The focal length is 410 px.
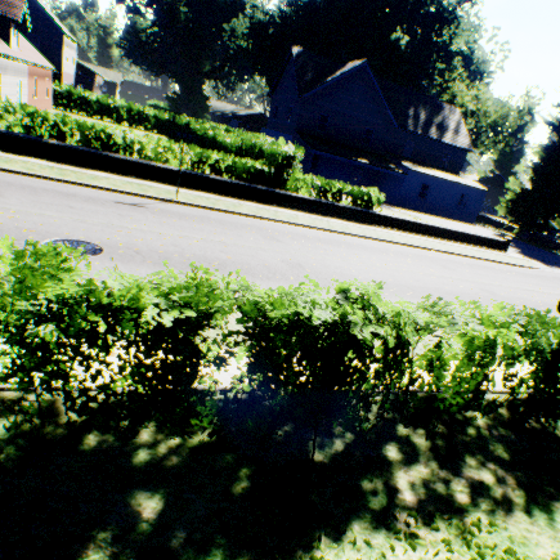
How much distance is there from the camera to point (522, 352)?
18.2ft

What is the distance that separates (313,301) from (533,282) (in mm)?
18816

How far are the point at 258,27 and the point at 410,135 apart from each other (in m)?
27.9

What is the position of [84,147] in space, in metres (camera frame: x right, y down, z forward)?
(-7.90, -5.30, 17.95)

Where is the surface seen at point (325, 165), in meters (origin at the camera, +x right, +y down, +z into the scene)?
(4.64, -11.19, 41.84)

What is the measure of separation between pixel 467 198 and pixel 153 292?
44.2 meters

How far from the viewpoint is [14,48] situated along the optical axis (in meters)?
29.5

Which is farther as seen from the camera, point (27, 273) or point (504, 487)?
point (504, 487)

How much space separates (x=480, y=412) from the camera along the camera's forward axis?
592 centimetres

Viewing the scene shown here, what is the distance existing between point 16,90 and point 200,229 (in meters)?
24.5

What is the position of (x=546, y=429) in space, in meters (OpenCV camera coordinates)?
(4.49, 2.52, 6.45)

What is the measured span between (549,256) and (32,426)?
35896 millimetres

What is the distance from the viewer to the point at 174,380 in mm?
4179

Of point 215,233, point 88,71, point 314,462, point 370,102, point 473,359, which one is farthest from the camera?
point 88,71

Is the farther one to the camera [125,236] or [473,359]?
[125,236]

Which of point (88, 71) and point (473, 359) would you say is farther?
point (88, 71)

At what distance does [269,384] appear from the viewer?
443 centimetres

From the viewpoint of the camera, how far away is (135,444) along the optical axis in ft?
14.3

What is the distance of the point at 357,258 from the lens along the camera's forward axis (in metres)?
14.9

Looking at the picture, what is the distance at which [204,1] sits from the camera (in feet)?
219

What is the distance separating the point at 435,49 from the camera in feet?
180

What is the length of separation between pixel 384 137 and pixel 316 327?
42335 mm

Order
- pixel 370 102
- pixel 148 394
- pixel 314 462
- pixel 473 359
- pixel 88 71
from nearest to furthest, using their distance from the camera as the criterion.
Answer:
pixel 148 394 → pixel 314 462 → pixel 473 359 → pixel 370 102 → pixel 88 71
